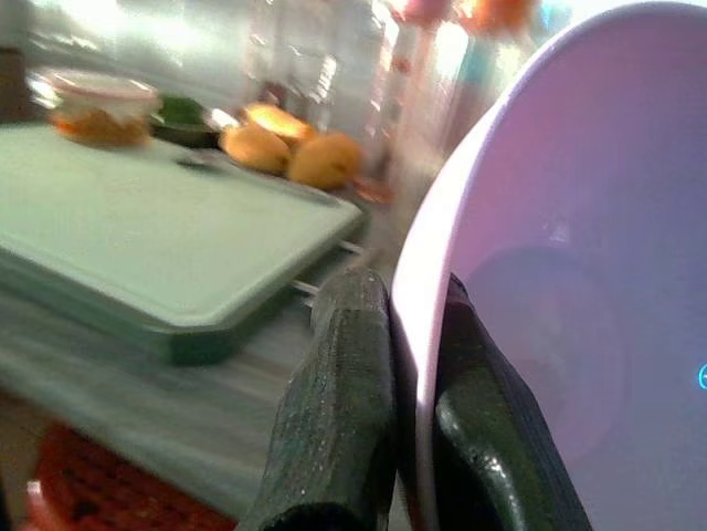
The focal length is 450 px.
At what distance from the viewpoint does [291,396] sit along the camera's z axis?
6.2 centimetres

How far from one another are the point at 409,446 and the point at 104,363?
0.23 metres

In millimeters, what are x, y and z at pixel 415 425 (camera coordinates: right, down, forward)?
(9, 22, 61)

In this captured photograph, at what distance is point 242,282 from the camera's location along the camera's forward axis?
0.985 feet

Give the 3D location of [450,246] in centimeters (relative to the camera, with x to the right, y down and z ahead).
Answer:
(1.4, -0.2, 6.4)

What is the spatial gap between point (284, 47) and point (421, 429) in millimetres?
861

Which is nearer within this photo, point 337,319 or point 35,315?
point 337,319

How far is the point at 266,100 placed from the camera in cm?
81.1

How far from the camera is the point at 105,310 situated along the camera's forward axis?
258 mm

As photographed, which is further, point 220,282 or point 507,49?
point 507,49

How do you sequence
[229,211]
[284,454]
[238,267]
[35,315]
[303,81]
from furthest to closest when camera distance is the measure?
[303,81] → [229,211] → [238,267] → [35,315] → [284,454]

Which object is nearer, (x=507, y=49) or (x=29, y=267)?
(x=29, y=267)

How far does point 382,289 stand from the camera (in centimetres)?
8.1

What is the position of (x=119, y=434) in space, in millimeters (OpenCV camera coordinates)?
(-110, 82, 210)

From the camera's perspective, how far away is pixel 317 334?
0.07 m

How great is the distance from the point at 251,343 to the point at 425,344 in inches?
8.85

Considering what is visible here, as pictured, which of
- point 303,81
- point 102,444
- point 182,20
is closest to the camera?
point 102,444

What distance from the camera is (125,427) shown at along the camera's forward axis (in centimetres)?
21.2

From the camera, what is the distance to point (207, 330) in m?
0.24

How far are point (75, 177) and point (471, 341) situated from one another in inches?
17.23

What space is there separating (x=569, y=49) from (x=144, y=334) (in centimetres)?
24.7

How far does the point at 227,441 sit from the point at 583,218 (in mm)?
179

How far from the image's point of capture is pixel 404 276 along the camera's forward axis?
77 mm
